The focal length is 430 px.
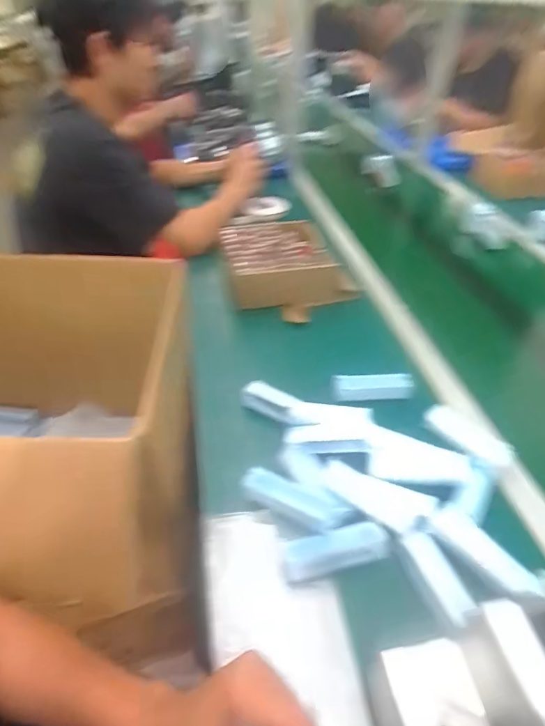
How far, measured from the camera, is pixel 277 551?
435 mm

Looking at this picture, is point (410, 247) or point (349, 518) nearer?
point (349, 518)

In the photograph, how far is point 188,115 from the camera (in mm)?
1737

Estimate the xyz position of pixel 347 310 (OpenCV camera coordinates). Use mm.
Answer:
(129, -90, 735)

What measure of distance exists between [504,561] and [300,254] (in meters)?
0.57

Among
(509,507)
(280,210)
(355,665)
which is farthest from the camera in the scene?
(280,210)

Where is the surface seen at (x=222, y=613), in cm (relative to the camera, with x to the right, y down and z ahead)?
(-4.8, 24.0, 41.0)

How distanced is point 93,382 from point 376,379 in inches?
21.77

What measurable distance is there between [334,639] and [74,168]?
847 millimetres

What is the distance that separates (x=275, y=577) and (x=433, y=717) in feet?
0.57

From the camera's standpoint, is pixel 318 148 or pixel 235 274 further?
pixel 318 148

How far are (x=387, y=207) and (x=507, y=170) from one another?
356mm

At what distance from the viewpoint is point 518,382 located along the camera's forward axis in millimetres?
1893

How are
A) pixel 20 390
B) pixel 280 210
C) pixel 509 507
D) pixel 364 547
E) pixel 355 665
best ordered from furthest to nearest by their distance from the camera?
pixel 280 210 → pixel 20 390 → pixel 509 507 → pixel 364 547 → pixel 355 665

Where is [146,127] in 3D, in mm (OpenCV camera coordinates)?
(-458, -853, 1549)

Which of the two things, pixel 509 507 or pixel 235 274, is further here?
pixel 235 274

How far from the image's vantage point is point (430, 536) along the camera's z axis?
0.44 metres

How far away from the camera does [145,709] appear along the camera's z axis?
319 millimetres

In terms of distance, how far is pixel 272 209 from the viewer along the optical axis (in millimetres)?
1089

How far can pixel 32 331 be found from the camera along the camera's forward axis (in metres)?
0.75

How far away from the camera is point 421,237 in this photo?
151.6cm

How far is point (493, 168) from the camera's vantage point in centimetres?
127.3

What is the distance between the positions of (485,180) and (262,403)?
3.689ft
